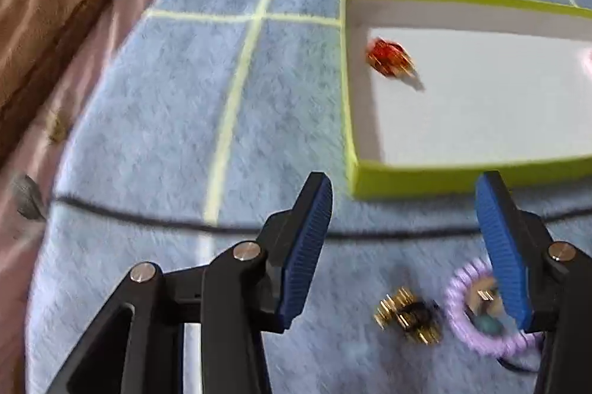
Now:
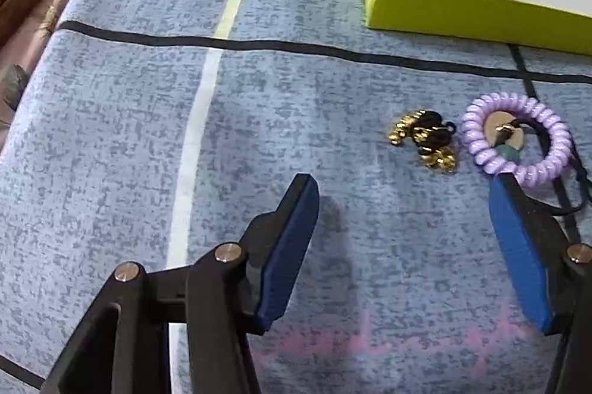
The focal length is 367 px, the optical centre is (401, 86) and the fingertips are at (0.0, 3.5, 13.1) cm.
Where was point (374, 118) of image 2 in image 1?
[360, 301]
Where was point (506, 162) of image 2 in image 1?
[486, 340]
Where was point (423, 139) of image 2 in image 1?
[407, 324]
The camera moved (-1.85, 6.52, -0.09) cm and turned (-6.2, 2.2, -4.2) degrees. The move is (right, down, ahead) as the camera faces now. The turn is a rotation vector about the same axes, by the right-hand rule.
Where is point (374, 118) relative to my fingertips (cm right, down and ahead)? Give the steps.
Match in image 1: (360, 301)
Lens distortion: too large to triangulate
Estimated depth ≈ 15.2 cm
Right of the camera = (x − centre x) × depth / focal length = (374 − 401) × 15.2 / 367 = -1.1 cm
Down from the camera = (y − centre y) × depth / focal length = (118 − 86) × 15.2 / 367 = 1.3 cm
From the fingertips = (right, down, depth) − fingertips = (-1.1, 1.3, 15.2) − (0.0, 3.5, 13.1) = (-1.1, -2.2, 2.1) cm
Is that point where the fingertips would close? no
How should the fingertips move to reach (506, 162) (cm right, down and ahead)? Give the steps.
Match in image 1: (486, 340)
Lens distortion: too large to triangulate
Estimated depth ≈ 14.5 cm
Right of the camera ≈ 4.3 cm
Down from the camera ≈ 3.1 cm
From the fingertips = (right, down, depth) − fingertips = (4.3, 3.1, 14.5) − (0.0, 3.5, 13.1) = (4.3, -0.4, 1.4) cm
Is that point where the fingertips would close? maybe
